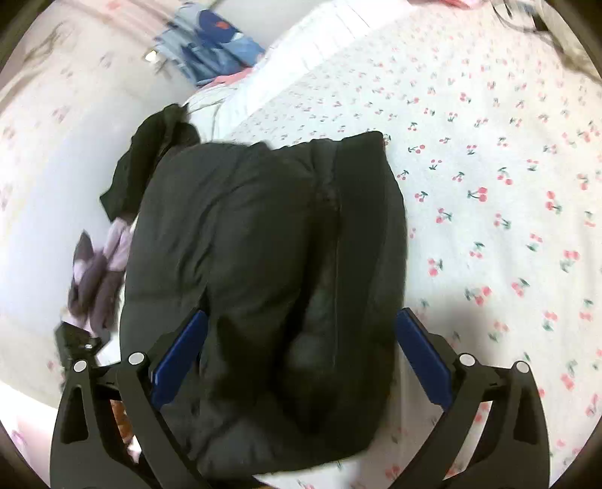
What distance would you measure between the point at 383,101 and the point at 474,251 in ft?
0.676

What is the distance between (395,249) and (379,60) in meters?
0.315

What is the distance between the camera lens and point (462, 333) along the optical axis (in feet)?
0.351

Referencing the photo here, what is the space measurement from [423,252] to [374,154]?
0.093 meters

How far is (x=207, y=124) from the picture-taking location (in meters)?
0.716

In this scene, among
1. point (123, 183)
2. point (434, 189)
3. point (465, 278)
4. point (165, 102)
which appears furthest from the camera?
point (165, 102)

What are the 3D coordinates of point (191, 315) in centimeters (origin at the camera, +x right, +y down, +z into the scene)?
(-5.2, 3.3, 9.9)

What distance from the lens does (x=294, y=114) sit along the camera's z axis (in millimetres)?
363

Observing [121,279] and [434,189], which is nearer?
[434,189]

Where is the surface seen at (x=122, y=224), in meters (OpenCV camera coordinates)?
(-0.569, -0.070, 0.583)

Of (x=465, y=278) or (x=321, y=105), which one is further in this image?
(x=321, y=105)

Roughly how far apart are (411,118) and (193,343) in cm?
25.6

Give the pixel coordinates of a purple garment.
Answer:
(94, 278)

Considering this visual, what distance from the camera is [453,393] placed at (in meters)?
0.053

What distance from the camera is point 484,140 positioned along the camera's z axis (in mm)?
127

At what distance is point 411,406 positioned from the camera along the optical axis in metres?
0.107

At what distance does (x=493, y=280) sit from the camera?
0.103 meters

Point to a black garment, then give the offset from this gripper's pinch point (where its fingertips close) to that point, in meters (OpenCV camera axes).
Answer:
(151, 158), offset (-0.544, -0.356, 0.545)

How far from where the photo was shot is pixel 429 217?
151 mm
